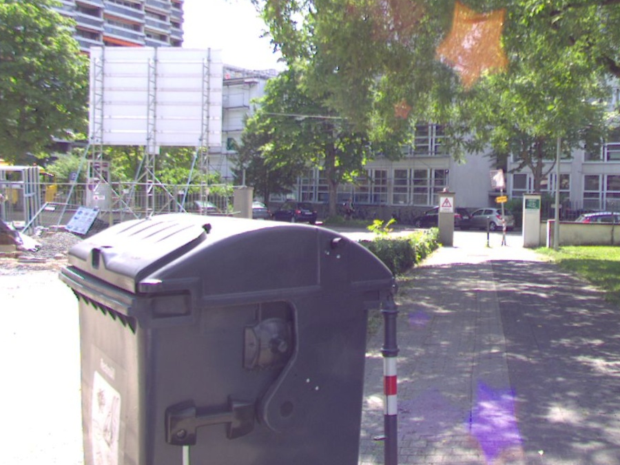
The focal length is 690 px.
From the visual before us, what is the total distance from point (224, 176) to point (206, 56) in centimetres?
3798

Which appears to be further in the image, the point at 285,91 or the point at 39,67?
the point at 285,91

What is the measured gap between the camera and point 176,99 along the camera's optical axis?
2575 centimetres

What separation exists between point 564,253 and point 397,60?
12415 mm

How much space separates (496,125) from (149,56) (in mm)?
13705

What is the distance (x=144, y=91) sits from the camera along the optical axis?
26030mm

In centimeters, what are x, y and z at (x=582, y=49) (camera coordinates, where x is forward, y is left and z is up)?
(1318, -551, 359)

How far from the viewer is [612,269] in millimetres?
13390

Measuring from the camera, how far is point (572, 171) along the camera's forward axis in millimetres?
51480

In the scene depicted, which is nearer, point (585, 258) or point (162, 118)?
point (585, 258)

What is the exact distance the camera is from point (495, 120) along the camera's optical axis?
697 inches

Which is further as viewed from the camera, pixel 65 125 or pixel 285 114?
pixel 285 114

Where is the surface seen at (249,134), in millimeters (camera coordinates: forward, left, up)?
(52349, 4363, 7180)

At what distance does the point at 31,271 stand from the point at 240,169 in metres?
34.4

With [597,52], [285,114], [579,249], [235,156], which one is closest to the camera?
[597,52]

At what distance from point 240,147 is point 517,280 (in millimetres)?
41215

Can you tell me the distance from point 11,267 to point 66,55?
1881 cm

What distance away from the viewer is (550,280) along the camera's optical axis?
38.5 feet

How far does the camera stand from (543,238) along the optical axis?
76.4 ft

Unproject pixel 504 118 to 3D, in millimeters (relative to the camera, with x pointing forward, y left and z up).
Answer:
(18293, -5370, 3048)

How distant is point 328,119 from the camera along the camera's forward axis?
138 feet

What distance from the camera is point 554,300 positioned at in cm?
898

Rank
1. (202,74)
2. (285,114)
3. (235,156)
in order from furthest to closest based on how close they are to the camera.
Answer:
(235,156) > (285,114) > (202,74)
